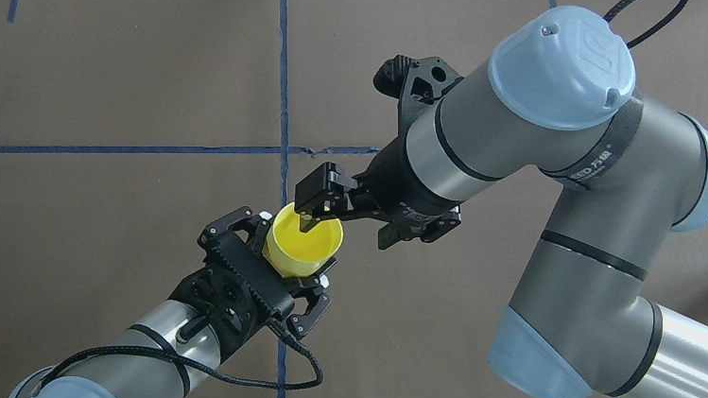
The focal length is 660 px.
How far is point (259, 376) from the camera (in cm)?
79.0
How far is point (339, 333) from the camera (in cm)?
81.2
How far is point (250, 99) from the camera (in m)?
0.927
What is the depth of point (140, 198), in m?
0.868
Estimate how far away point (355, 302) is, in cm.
82.3
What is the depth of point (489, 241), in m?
0.854
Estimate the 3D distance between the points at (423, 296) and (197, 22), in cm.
51.4
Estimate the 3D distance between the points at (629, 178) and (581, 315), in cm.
9.6
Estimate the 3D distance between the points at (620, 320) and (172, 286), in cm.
53.6
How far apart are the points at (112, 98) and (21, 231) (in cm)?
22.0
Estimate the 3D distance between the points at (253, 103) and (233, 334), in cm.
45.5
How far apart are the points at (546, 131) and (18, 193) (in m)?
0.693
